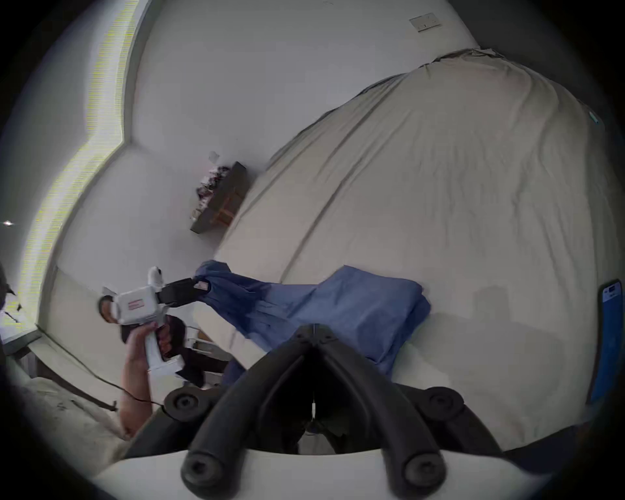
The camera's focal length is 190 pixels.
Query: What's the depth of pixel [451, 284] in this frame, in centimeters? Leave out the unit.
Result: 19.6
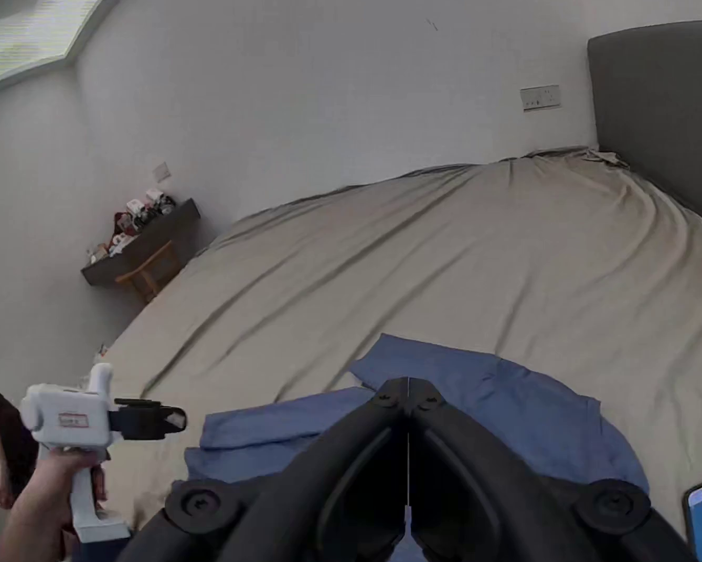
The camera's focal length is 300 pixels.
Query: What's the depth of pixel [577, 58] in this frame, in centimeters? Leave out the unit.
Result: 73.3
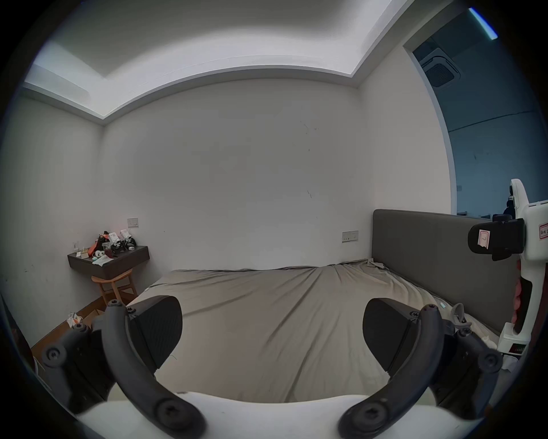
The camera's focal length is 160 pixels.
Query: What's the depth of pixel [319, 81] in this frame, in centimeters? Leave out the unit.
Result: 124.0
